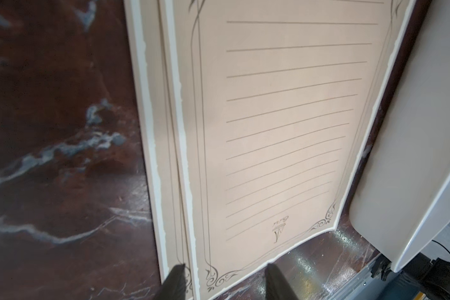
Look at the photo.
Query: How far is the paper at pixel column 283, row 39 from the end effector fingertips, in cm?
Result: About 12.0 cm straight-line.
